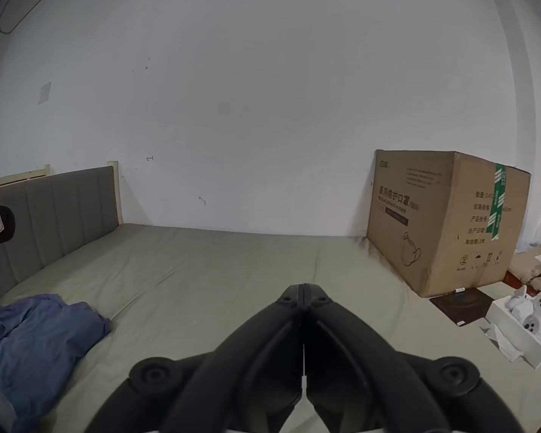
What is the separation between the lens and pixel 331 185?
1082 mm

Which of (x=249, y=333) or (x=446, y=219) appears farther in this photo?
(x=446, y=219)

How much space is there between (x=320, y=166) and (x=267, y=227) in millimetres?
425

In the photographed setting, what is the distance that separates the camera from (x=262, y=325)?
76 millimetres

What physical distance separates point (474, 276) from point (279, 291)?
725 mm

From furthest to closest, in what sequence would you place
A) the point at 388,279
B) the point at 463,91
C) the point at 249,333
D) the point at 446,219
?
the point at 463,91 > the point at 388,279 > the point at 446,219 > the point at 249,333

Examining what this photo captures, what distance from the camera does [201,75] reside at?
0.946 metres

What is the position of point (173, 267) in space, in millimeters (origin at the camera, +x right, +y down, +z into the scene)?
(-371, 195, 761)

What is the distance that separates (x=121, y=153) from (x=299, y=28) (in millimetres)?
1235

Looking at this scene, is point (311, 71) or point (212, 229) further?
point (212, 229)

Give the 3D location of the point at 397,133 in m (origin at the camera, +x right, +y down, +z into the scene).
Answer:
(0.676, -0.447, 0.963)

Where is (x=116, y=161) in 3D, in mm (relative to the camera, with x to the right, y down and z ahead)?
(-950, -302, 1080)

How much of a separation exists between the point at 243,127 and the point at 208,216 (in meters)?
0.506

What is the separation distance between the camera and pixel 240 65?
3.016 feet

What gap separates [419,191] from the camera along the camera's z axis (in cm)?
63.2

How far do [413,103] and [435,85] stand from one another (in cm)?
21.7

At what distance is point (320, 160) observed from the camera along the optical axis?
1.047 metres

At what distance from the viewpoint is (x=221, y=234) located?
111.1cm

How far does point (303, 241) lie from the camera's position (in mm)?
1065

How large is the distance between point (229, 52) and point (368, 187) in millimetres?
1051

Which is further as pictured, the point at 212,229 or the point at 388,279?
the point at 212,229

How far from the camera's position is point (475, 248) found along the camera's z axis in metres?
0.504

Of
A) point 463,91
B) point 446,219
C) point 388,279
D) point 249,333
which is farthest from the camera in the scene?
point 463,91
